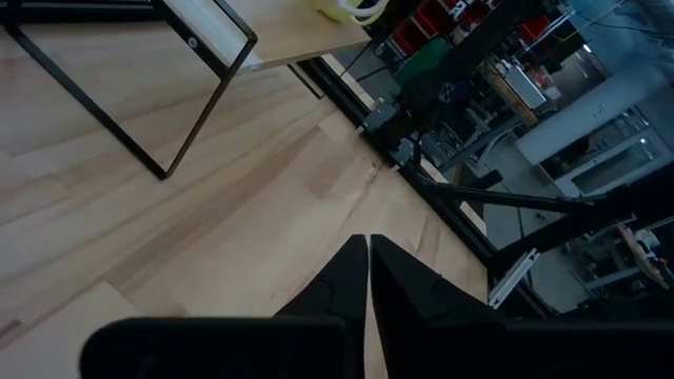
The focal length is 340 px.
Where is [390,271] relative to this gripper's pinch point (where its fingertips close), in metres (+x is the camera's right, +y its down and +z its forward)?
(0.001, -0.001, -0.032)

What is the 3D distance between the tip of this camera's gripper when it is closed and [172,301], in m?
0.241

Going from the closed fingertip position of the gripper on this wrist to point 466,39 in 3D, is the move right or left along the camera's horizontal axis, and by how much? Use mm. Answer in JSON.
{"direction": "right", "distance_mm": 207}

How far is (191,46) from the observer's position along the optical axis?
0.265 metres

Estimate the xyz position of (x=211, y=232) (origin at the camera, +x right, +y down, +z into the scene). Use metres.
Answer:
(-0.130, 0.040, 0.346)

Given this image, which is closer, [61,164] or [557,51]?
[61,164]

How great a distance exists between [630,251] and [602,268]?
1.253 feet

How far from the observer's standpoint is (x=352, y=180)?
0.582 m

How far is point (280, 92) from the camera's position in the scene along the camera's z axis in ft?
1.943

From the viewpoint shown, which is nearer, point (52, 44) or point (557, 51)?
point (52, 44)

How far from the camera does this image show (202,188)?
0.370 meters

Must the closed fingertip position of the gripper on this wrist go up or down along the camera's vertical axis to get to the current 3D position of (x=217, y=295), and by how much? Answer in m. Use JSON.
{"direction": "down", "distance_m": 0.075}

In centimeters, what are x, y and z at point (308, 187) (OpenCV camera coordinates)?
(-4.5, -0.7, 49.1)

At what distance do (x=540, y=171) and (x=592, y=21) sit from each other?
1806 millimetres

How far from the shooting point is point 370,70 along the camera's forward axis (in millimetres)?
3495

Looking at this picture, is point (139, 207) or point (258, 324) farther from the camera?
point (139, 207)

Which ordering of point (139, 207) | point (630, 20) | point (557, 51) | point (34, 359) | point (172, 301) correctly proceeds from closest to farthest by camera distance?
point (34, 359) < point (172, 301) < point (139, 207) < point (557, 51) < point (630, 20)

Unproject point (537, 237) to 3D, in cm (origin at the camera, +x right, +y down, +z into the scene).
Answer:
(40.1, 9.0, 68.5)

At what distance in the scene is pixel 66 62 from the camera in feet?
1.127

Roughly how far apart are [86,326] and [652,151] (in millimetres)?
5446

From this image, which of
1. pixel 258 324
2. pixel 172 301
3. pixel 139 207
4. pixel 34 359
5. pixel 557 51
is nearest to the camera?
pixel 258 324

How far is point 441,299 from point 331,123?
23.84 inches

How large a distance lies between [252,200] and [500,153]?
4.655 metres

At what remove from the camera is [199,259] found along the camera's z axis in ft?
1.054

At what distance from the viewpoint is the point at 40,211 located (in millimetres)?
257

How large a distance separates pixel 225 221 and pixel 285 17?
24.6 centimetres

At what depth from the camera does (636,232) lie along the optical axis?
13.858 feet
